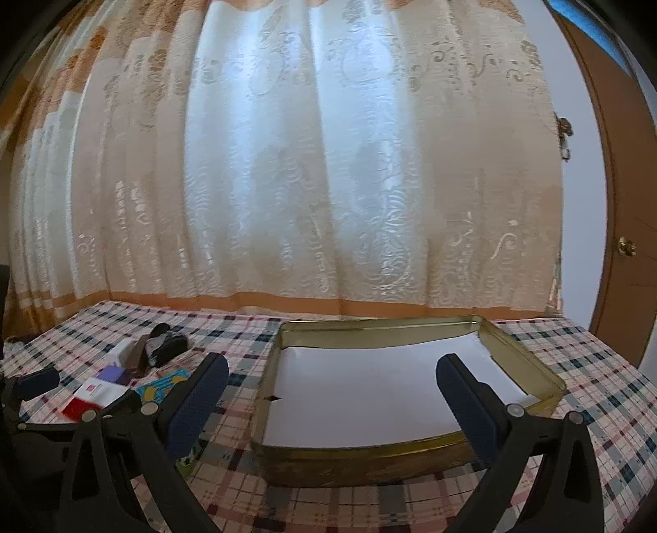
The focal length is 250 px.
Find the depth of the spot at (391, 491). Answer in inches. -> 5.4 in
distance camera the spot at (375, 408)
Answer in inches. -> 8.8 in
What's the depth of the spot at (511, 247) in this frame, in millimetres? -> 364 mm
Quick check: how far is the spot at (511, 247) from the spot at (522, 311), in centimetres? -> 14.9 cm
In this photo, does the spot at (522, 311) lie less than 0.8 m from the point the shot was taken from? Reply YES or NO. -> YES
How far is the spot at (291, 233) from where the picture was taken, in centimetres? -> 40.2 cm
